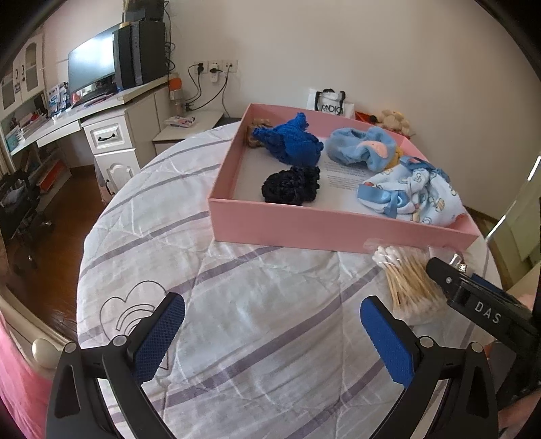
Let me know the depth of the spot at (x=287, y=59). 86.7cm
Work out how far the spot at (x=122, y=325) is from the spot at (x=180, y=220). 11.4cm
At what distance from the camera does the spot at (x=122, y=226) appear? 18.2cm
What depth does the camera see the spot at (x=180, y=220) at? 19.4cm
